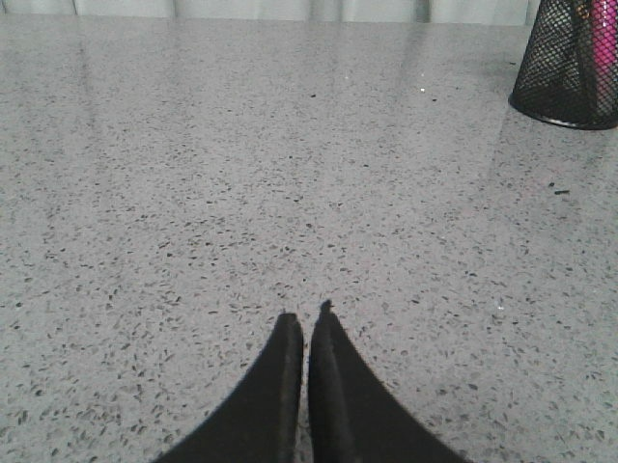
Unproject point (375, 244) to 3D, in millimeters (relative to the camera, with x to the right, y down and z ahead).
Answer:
(31, 15, 222)

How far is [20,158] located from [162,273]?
13.4 centimetres

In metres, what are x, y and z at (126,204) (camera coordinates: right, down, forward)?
(-0.091, -0.004, 0.238)

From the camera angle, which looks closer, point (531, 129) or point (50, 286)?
point (50, 286)

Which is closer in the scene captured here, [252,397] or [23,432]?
[252,397]

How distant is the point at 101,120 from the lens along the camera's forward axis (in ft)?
1.037

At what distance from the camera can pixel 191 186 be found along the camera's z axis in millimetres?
254

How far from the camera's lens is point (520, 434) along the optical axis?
14.9 centimetres

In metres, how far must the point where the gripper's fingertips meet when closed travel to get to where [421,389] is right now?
0.063

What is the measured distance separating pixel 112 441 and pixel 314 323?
0.262ft

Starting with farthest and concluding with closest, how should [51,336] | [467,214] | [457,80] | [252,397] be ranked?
[457,80]
[467,214]
[51,336]
[252,397]

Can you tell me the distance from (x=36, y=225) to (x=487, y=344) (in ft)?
0.658

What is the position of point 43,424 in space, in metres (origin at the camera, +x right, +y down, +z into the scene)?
(-0.079, 0.063, 0.142)

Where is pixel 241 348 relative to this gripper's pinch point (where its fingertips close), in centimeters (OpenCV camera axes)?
(-2.4, 1.5, 5.3)

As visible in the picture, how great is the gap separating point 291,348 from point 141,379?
0.087 m

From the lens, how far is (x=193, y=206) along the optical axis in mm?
239

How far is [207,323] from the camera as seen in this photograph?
0.582ft

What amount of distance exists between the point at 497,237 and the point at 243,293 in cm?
12.7

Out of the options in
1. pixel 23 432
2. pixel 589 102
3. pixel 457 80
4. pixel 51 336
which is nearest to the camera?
pixel 23 432

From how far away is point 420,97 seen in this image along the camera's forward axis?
15.06 inches

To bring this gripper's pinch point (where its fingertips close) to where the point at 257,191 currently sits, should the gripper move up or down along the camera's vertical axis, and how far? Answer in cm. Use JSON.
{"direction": "up", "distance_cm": 4.4}

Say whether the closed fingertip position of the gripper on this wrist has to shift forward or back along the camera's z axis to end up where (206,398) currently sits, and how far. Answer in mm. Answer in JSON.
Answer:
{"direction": "forward", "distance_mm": 36}

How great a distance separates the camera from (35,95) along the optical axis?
1.126ft

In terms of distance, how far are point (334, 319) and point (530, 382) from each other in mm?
98

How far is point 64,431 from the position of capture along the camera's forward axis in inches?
5.56

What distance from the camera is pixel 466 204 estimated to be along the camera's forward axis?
256 mm

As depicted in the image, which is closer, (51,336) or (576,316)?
(51,336)
